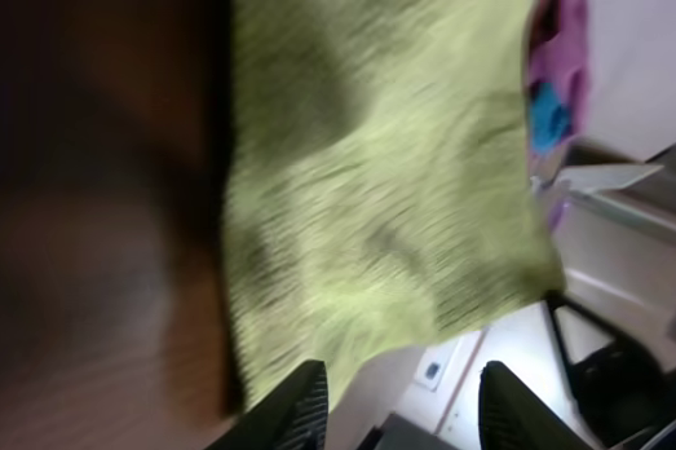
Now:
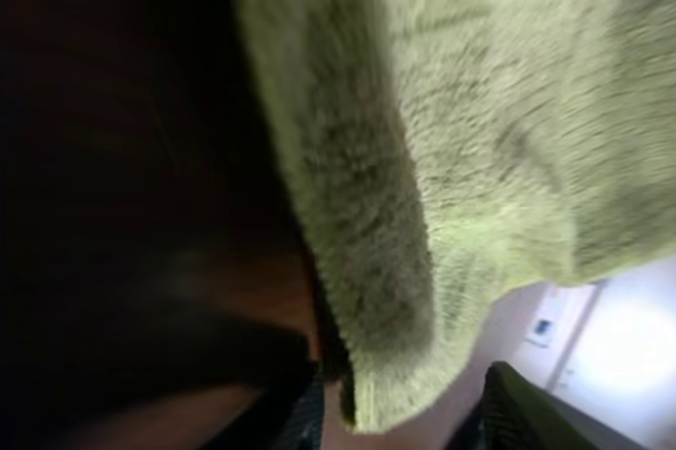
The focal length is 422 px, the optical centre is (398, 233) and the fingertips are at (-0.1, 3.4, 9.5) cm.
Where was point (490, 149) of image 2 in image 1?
[361, 246]
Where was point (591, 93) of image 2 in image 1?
[445, 197]
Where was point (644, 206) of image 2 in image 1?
[483, 280]
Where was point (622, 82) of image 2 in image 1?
[464, 193]
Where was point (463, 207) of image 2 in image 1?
[340, 285]
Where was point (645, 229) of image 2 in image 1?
[485, 297]
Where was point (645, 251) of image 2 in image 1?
[485, 314]
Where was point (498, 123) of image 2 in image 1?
[368, 228]
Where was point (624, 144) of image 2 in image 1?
[468, 234]
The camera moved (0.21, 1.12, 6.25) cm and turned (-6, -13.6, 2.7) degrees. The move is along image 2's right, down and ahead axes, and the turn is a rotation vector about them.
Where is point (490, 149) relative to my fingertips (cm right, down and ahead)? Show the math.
Same point in image 1: (361, 246)
Lens distortion: small
Without the rotation = (361, 246) rotated by (6, 13.6, -2.7) degrees = (461, 201)
Parallax in y = 201 - 149 = 52 px
Pixels from centre = 201 - 233 = -32 px
Depth = (focal length * move down - pixels from centre * move ahead) / parallax = (422 * 1.12 - (-32) * 6.25) / 52 = (472.64 - (-200)) / 52 = 672.64 / 52 = 12.9 cm
Right of the camera = (x - centre x) * depth / focal length = (490 - 398) * 12.9 / 422 = 2.8 cm
Down from the camera = (y - centre y) * depth / focal length = (149 - 233) * 12.9 / 422 = -2.6 cm
From the fingertips = (right, down, depth) - fingertips = (2.8, -2.6, 12.9) - (-0.1, 3.4, 9.5) = (2.9, -6.0, 3.4) cm
Would the fingertips close on that exact spot? no
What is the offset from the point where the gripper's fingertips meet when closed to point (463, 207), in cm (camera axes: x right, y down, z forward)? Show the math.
Same point in image 1: (340, 285)
Lens distortion: small
Without the rotation = (340, 285) rotated by (6, 13.6, -2.7) degrees = (442, 241)
Parallax in y = 241 - 207 = 34 px
Pixels from centre = 241 - 233 = 8 px
Depth = (focal length * move down - pixels from centre * move ahead) / parallax = (422 * 1.12 - 8 * 6.25) / 34 = (472.64 - 50) / 34 = 422.64 / 34 = 12.4 cm
Right of the camera = (x - centre x) * depth / focal length = (463 - 398) * 12.4 / 422 = 1.9 cm
Down from the camera = (y - centre y) * depth / focal length = (207 - 233) * 12.4 / 422 = -0.8 cm
From the fingertips = (right, down, depth) - fingertips = (1.9, -0.8, 12.4) - (-0.1, 3.4, 9.5) = (2.0, -4.2, 2.9) cm
Would the fingertips close on that exact spot? no
